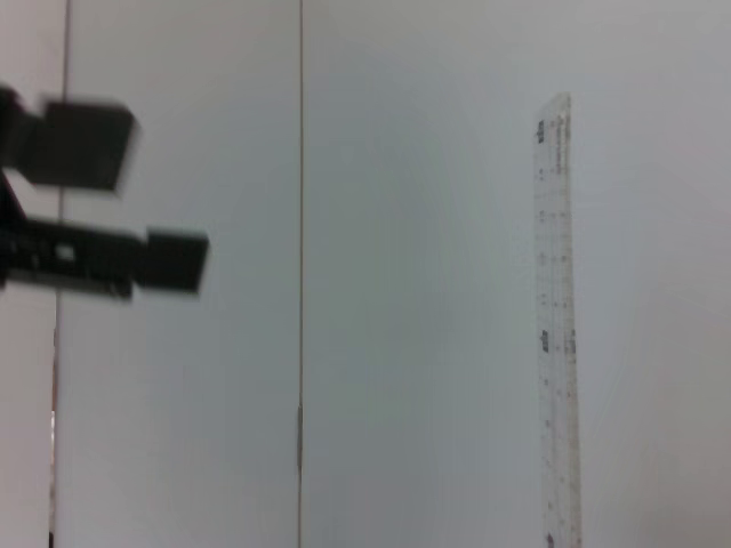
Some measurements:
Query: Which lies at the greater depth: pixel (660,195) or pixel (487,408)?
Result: pixel (487,408)
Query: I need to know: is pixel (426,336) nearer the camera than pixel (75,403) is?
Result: yes
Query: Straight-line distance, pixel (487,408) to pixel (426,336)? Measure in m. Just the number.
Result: 0.062
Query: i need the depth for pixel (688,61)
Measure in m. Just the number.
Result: 0.346
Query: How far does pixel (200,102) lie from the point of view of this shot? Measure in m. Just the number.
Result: 0.627
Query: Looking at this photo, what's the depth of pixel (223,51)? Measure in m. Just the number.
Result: 0.606
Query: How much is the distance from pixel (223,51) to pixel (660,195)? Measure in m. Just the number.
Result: 0.405
